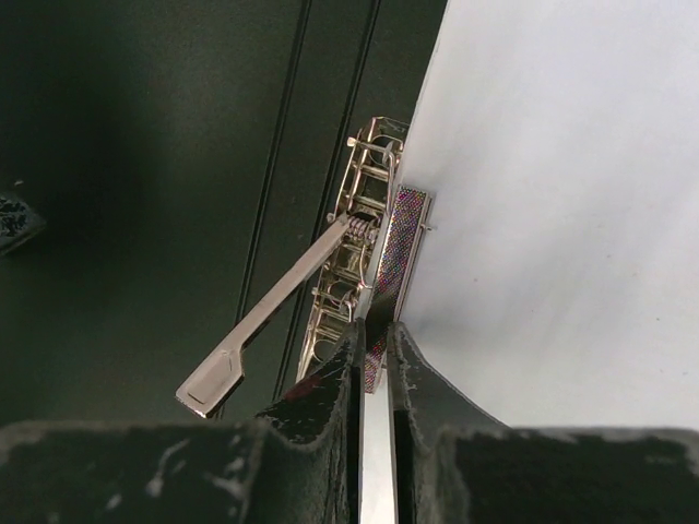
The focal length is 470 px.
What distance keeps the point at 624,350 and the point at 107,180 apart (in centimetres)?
17.4

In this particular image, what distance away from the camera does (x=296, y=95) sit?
0.464 ft

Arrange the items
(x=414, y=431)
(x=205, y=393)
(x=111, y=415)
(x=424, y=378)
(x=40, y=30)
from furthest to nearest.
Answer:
1. (x=111, y=415)
2. (x=40, y=30)
3. (x=205, y=393)
4. (x=424, y=378)
5. (x=414, y=431)

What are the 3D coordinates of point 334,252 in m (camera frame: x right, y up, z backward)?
(-0.004, 0.003, -0.142)

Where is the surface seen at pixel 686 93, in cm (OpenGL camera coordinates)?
(8.6, 4.3, -11.2)

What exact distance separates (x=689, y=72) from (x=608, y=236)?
45 mm

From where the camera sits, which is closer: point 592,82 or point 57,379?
point 592,82

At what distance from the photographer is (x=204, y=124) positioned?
15.2cm

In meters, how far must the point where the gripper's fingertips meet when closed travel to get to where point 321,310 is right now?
0.019

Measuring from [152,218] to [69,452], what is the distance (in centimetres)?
14.2

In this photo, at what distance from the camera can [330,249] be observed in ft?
0.450

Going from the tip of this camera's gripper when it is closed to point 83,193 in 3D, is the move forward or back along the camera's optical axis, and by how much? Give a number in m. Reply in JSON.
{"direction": "forward", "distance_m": 0.022}

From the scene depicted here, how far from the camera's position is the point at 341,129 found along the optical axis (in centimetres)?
14.0

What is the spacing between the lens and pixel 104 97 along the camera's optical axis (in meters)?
0.159

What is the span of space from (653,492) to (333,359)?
0.083 meters

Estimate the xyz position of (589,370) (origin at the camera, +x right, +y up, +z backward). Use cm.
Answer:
(7.1, -3.2, -13.2)

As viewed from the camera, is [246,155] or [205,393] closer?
[205,393]

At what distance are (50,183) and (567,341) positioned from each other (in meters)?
0.179

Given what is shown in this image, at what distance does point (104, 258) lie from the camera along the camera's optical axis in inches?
6.90

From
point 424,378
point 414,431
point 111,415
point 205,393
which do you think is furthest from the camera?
point 111,415

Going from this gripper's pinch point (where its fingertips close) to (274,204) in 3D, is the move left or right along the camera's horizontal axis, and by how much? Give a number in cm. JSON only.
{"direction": "left", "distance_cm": 3.3}

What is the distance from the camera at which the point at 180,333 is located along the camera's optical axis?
0.572 feet

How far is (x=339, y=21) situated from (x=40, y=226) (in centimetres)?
12.8

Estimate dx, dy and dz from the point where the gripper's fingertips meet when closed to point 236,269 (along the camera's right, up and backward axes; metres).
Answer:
(-0.047, 0.019, -0.013)

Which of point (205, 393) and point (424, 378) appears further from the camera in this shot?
point (205, 393)

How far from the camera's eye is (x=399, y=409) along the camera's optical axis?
0.082m

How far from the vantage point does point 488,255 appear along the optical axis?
12.9cm
